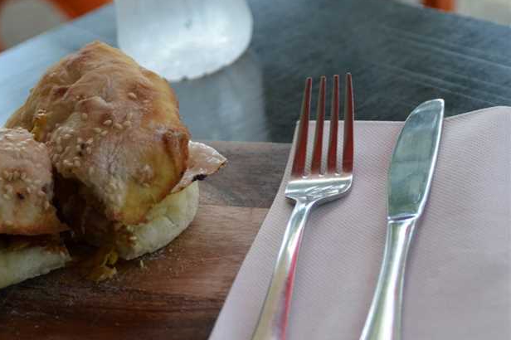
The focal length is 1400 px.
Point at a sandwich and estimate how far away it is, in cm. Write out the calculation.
Position in the image: (117, 152)
Endpoints: (67, 57), (165, 245)
Apparent size = √((165 − 67)² + (245 − 57)²) = 212 px
True size ≈ 9.1 cm
Depth = focal length × true size / apparent size = 1400 × 9.1 / 212 = 60.1 cm
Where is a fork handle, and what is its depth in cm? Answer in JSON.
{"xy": [268, 338], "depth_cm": 51.6}
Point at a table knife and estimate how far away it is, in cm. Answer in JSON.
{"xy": [389, 288], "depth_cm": 52.6}
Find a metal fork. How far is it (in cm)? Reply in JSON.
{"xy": [278, 298], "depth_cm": 53.8}
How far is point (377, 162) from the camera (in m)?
0.623
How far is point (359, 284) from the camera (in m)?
0.543
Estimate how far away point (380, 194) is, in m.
0.599
